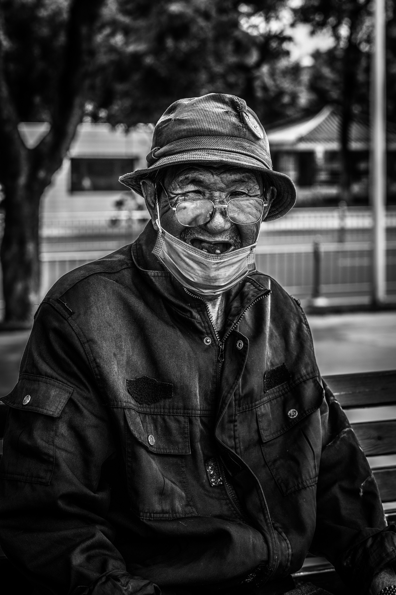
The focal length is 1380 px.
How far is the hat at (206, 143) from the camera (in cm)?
208.0
